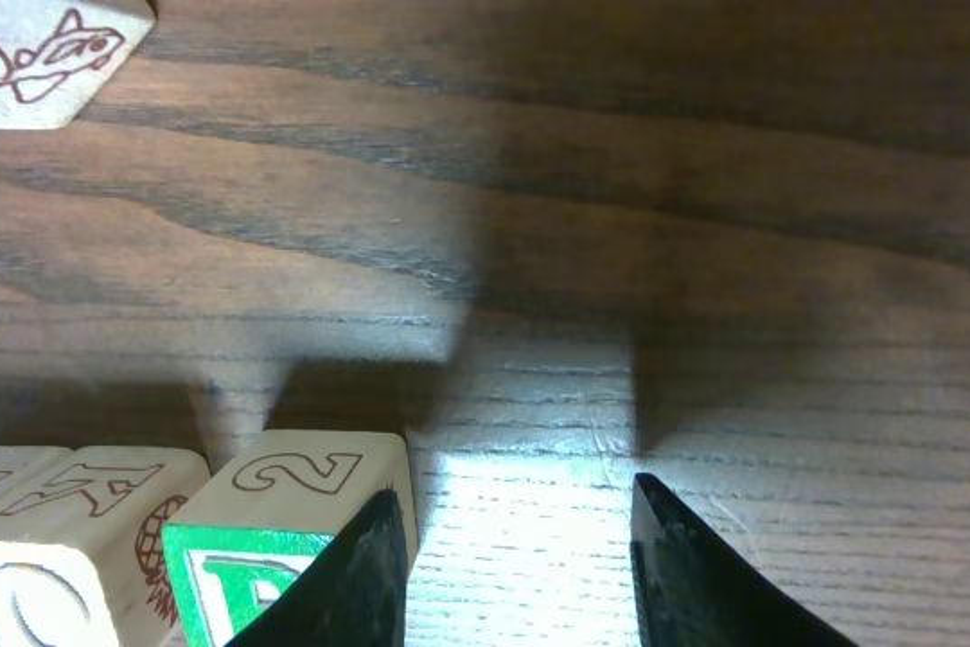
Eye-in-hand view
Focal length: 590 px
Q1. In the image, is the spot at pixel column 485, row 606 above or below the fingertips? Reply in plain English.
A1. In the image, the spot at pixel column 485, row 606 is below the fingertips.

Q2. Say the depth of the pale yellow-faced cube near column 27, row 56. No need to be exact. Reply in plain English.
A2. 8 centimeters from the camera.

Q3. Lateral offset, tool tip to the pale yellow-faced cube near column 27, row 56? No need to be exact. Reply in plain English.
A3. 7 centimeters left to line up with the pale yellow-faced cube near column 27, row 56.

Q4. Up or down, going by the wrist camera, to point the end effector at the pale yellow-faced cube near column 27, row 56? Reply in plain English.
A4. Head up to aim at the pale yellow-faced cube near column 27, row 56.

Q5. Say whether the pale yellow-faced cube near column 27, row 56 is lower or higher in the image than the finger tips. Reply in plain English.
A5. In the image, the pale yellow-faced cube near column 27, row 56 appears higher than the finger tips.

